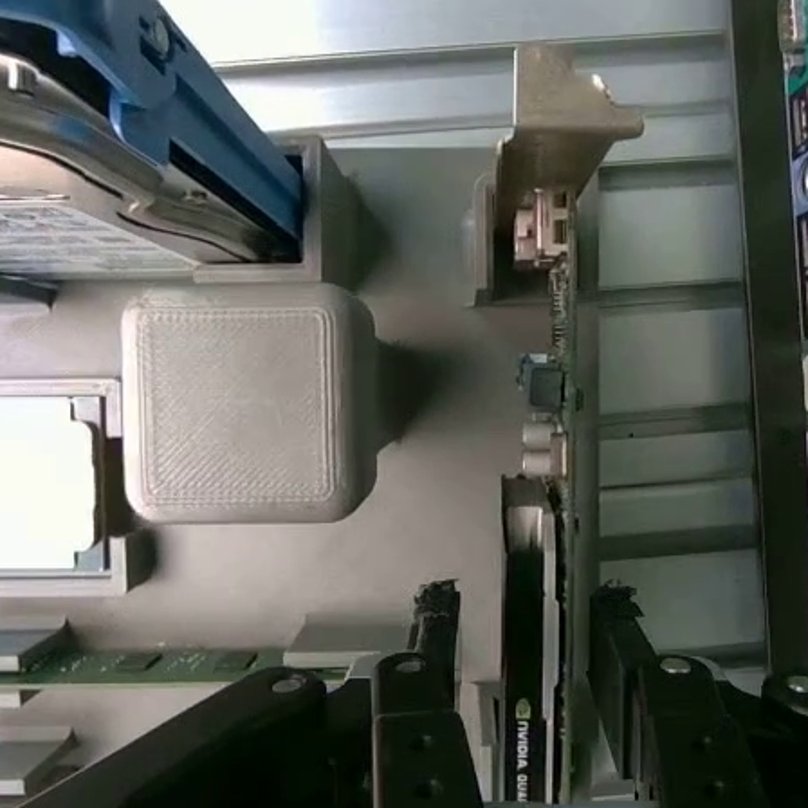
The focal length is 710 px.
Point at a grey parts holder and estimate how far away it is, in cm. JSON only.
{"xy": [249, 379], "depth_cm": 8.3}
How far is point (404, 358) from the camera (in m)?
0.222
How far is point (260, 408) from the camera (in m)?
0.083
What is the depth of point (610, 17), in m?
0.224
